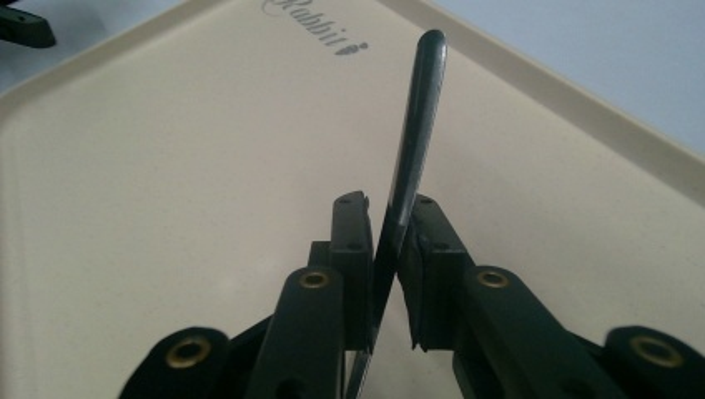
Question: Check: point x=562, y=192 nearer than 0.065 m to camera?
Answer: No

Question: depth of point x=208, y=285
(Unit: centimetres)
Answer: 15.0 cm from the camera.

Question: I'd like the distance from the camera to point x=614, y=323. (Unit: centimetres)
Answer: I'd estimate 11.7 cm.

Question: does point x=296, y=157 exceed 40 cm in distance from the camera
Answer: No

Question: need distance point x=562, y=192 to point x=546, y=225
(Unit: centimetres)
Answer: They're about 1.7 cm apart.

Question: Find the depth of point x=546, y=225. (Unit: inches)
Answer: The depth is 5.4 in.

